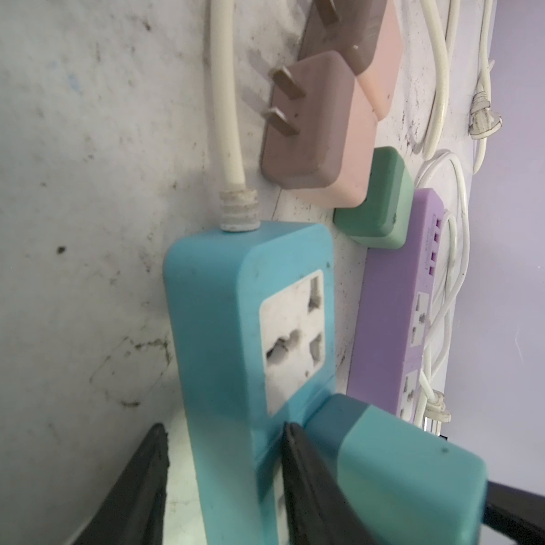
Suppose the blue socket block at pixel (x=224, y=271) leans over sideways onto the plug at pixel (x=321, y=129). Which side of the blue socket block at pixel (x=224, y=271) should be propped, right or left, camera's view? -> Right.
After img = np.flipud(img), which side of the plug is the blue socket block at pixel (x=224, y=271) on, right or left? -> Left.
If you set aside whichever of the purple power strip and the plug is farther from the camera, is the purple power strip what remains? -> No.
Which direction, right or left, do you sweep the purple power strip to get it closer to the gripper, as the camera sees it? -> Left.
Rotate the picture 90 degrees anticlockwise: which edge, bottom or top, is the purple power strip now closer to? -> Top.
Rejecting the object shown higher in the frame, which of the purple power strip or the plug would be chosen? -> The purple power strip.
